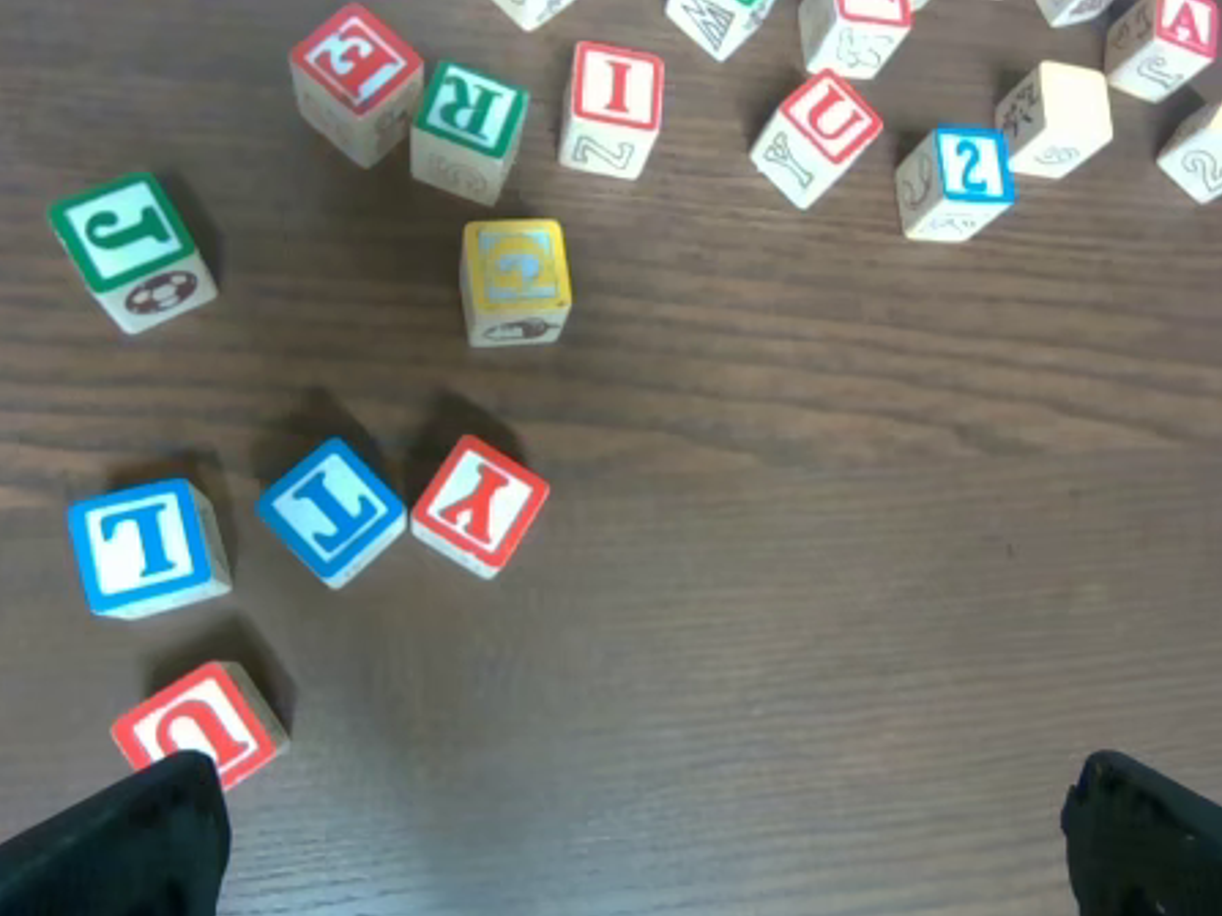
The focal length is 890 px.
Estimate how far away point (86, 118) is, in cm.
28.1
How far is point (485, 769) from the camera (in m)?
0.272
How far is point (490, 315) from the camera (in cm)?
27.0
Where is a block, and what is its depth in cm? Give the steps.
Location: (118, 225)
Endpoints: (84, 280), (181, 225)
Size in the image = √((181 − 84)² + (280 − 225)²) = 112 px
Real size ≈ 3.0 cm
Distance from the camera = focal length × real size ÷ size in the image = 890 × 3.0 ÷ 112 = 23.8 cm
